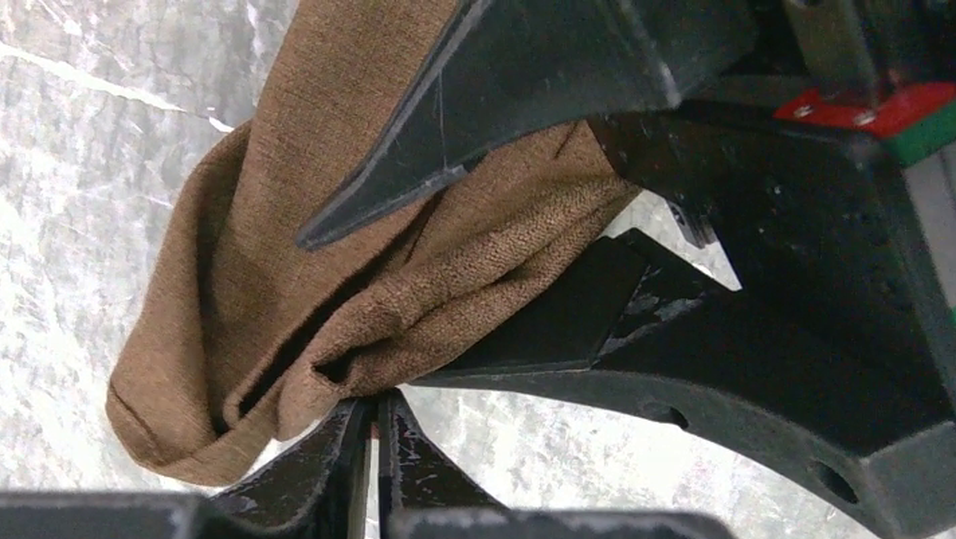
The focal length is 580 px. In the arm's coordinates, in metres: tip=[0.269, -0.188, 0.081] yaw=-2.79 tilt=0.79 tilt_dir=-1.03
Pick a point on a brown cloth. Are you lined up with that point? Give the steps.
Brown cloth: at (279, 329)
Spot straight below the gripper: (419, 352)
Error right in the picture ≈ -0.045 m
Error up in the picture ≈ 0.010 m
Picture right, in the arm's axes = (cos(yaw), sin(yaw)) = (cos(-2.79), sin(-2.79)) = (-0.939, -0.344)
Picture up, in the arm's axes = (-sin(yaw), cos(yaw)) = (0.344, -0.939)
Move = error right · picture right + error up · picture up = -0.045 · (-0.939, -0.344) + 0.010 · (0.344, -0.939) = (0.046, 0.006) m
New position = tip + move = (0.269, -0.188) + (0.046, 0.006) = (0.315, -0.182) m
Length of the move = √(0.046² + 0.006²) = 0.046 m
Lined up (within 0.02 m)? 0.046 ≥ 0.02, so no
